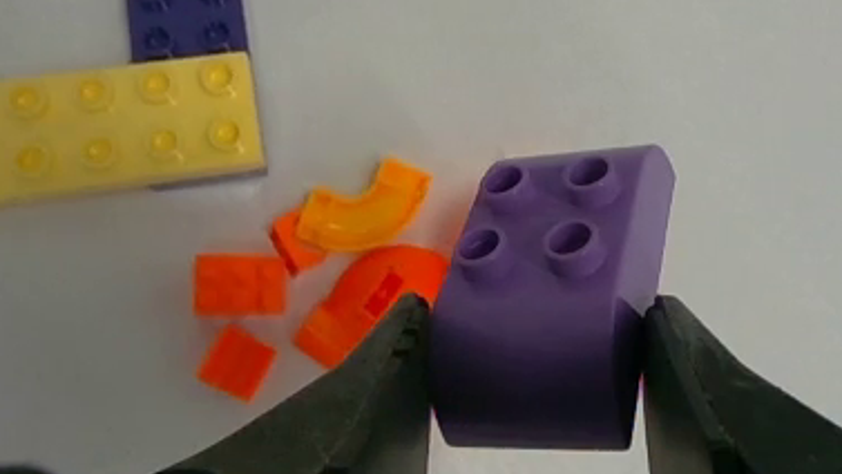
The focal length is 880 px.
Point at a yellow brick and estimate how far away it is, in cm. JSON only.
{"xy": [161, 121], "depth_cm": 23.4}
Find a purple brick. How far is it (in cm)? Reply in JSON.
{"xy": [552, 282], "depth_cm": 13.8}
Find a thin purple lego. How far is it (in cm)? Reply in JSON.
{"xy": [186, 10], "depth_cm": 25.0}
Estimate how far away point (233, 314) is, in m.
0.238
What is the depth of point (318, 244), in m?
0.252
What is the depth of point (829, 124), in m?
0.334
